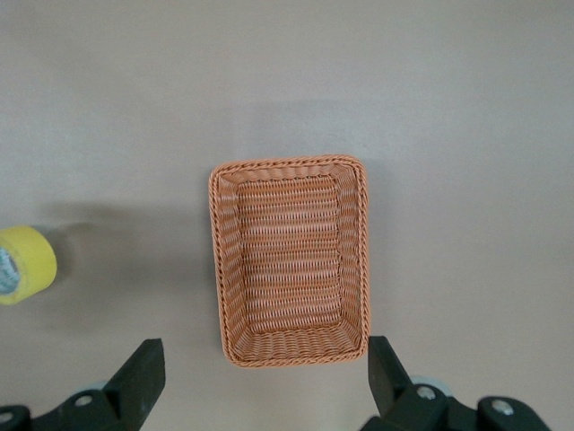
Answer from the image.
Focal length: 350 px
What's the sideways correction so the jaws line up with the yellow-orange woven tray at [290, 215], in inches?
0.6 inches to the right, approximately.
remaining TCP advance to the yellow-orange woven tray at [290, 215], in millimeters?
Approx. 439 millimeters.
